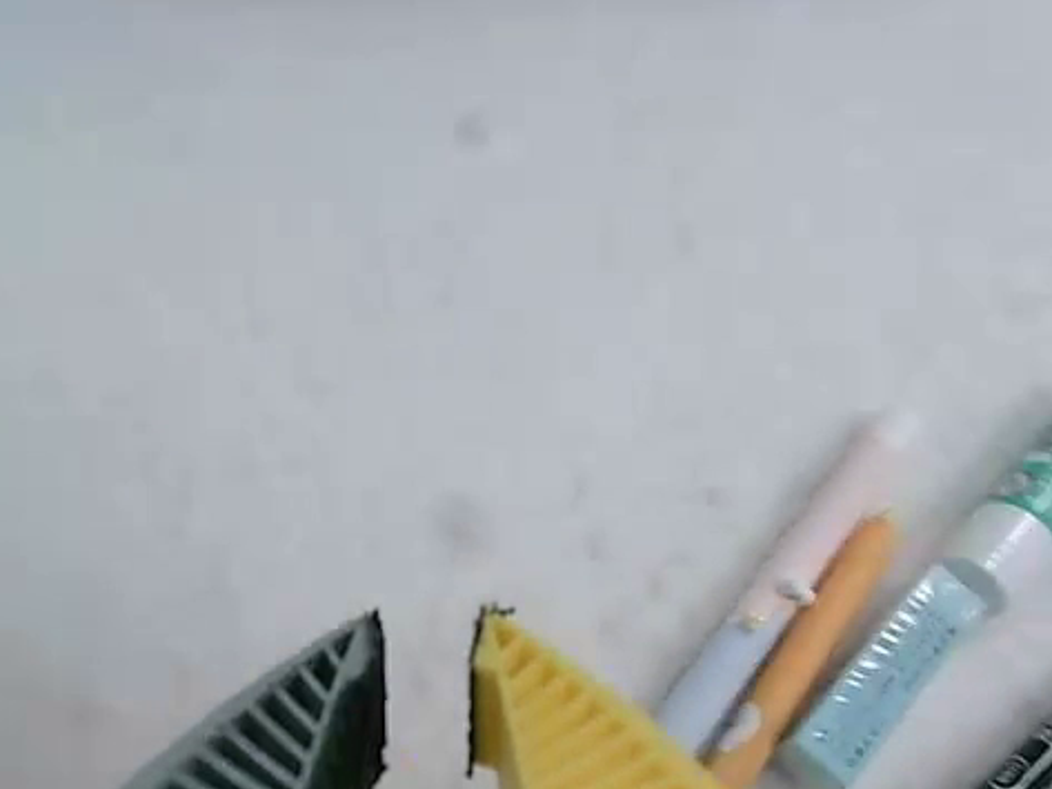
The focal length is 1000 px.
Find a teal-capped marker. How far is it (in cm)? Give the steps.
Pixel: (1010, 536)
Edges: (937, 562), (998, 614)
Span in the image = √((998 − 937)² + (614 − 562)²) = 80 px
Physical span ≈ 1.9 cm
Distance = focal length × physical span ÷ span in the image = 1000 × 1.9 ÷ 80 = 23.8 cm
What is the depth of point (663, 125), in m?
0.306
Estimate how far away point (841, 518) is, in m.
0.250
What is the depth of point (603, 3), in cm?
32.7
